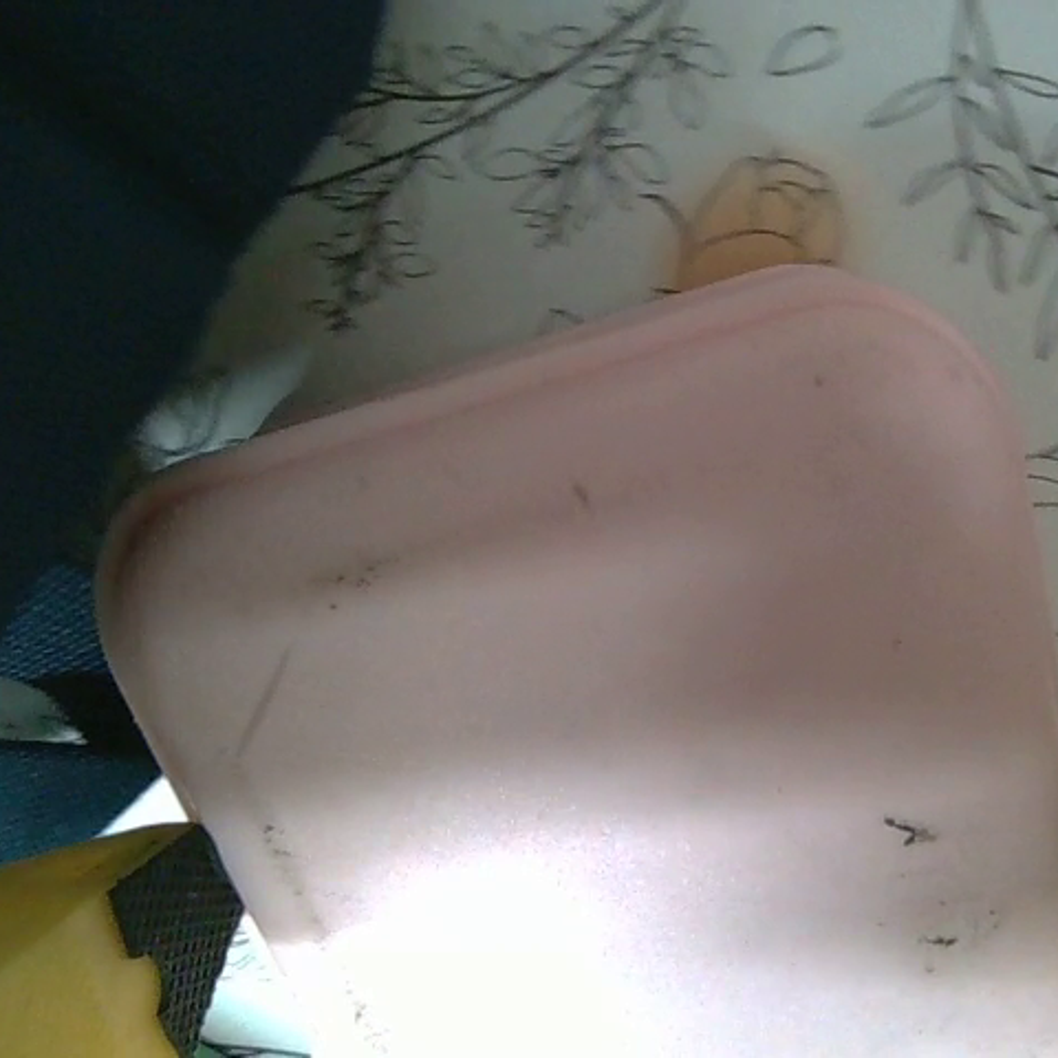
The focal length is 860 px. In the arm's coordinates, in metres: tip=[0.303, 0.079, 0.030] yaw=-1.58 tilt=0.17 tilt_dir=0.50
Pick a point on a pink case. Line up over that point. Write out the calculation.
Pink case: pixel (596, 662)
Where the gripper would land: (654, 856)
Offset right in the image ~ -0.005 m
Offset up in the image ~ 0.026 m
Image right, in the arm's axes = (cos(yaw), sin(yaw)) = (cos(-1.58), sin(-1.58)) = (-0.009, -1.000)
Image up, in the arm's axes = (-sin(yaw), cos(yaw)) = (1.000, -0.009)
Move = offset right * image right + offset up * image up = -0.005 * (-0.009, -1.000) + 0.026 * (1.000, -0.009) = (0.026, 0.005) m
Goal = tip + move = (0.303, 0.079) + (0.026, 0.005) = (0.329, 0.084) m
Length of the move = sqrt(0.026**2 + 0.005**2) = 0.026 m
Lined up before moving (within 0.02 m)? 0.026 >= 0.02, so no
